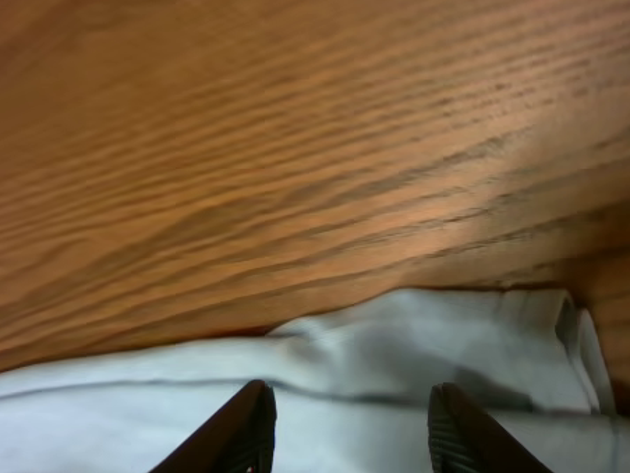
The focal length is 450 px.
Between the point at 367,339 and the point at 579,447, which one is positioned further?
the point at 367,339

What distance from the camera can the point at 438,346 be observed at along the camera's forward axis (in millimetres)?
139

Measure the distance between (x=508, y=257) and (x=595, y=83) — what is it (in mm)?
52

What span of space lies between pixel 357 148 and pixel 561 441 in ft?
0.346

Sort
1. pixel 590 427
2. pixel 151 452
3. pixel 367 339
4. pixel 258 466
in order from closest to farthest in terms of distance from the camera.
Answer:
pixel 258 466, pixel 590 427, pixel 367 339, pixel 151 452

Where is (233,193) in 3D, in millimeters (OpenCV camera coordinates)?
(-30, -16, 169)

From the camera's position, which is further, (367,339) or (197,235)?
(197,235)

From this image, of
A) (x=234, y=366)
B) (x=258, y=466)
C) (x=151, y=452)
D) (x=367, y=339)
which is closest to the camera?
(x=258, y=466)

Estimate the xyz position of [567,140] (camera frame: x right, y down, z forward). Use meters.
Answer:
(0.069, -0.026, 0.118)

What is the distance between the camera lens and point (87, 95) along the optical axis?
19.8cm

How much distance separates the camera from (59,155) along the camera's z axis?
21.0 cm

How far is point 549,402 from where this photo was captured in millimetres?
124

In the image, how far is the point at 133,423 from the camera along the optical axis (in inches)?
8.04

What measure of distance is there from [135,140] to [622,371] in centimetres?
18.8

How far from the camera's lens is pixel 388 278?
14.6 centimetres

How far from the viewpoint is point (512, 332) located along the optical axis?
128mm

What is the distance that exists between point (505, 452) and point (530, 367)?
7.5cm

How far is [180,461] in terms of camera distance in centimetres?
6.2

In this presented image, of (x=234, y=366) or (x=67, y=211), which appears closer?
(x=234, y=366)

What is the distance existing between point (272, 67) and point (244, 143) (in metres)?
0.028

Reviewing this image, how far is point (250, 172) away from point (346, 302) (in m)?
0.058

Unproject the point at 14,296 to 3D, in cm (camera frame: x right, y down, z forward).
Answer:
(-14.9, 3.0, 23.5)

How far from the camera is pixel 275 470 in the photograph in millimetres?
172
